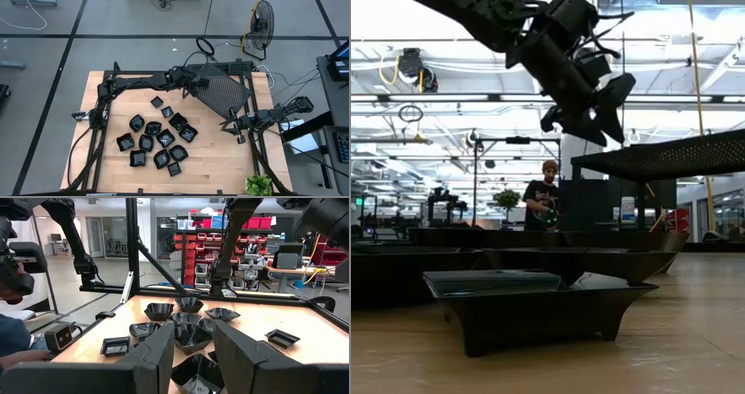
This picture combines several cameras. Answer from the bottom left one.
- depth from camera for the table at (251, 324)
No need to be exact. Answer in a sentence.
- The distance between the lens and the table at (251, 324) is 55cm.
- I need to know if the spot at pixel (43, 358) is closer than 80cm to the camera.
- Yes.
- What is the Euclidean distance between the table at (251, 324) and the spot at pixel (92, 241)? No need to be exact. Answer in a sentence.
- Between the table at (251, 324) and the spot at pixel (92, 241), the distance is 549cm.
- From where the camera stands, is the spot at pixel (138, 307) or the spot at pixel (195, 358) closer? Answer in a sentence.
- Depth-wise, of the spot at pixel (138, 307) and the spot at pixel (195, 358), the nearer is the spot at pixel (195, 358).
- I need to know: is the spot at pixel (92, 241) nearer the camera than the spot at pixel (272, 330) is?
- No.
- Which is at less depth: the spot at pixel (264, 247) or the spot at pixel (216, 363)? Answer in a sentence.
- Comparing the spot at pixel (264, 247) with the spot at pixel (216, 363), the nearer to the camera is the spot at pixel (216, 363).
